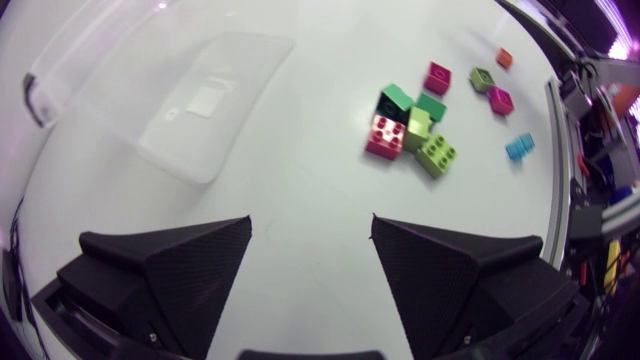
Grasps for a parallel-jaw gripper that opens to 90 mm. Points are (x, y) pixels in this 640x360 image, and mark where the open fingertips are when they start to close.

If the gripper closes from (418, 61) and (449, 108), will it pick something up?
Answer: Yes

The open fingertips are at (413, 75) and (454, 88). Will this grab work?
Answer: Yes

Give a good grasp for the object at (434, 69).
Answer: [[416, 73], [452, 91]]

